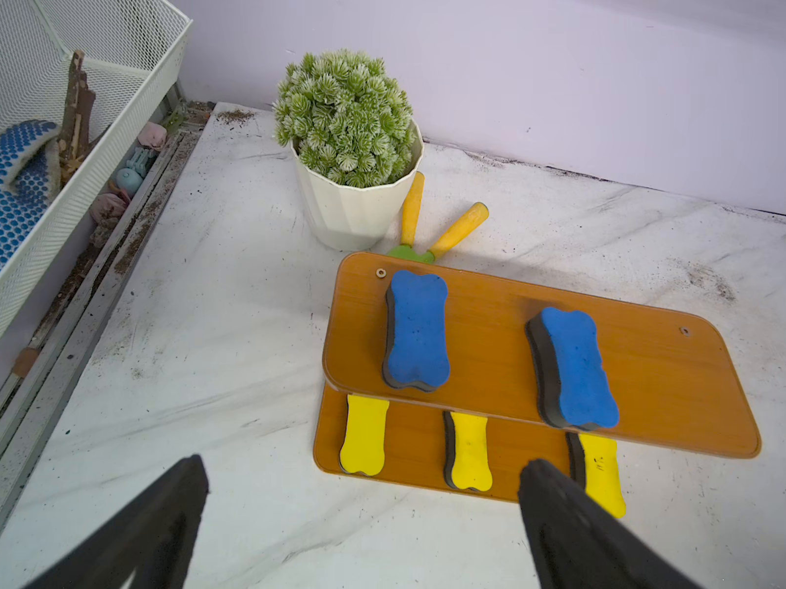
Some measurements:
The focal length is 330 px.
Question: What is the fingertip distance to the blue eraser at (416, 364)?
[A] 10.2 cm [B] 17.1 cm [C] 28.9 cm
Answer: A

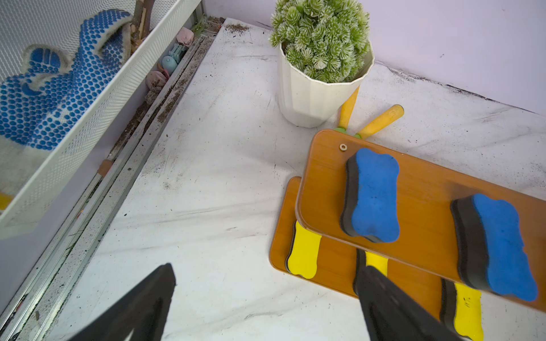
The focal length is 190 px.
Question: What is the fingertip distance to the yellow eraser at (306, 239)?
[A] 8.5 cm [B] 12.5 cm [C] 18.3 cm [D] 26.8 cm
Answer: C

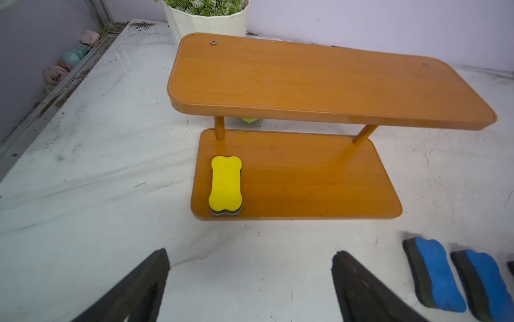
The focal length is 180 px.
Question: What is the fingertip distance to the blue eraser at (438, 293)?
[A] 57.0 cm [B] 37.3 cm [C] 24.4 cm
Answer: C

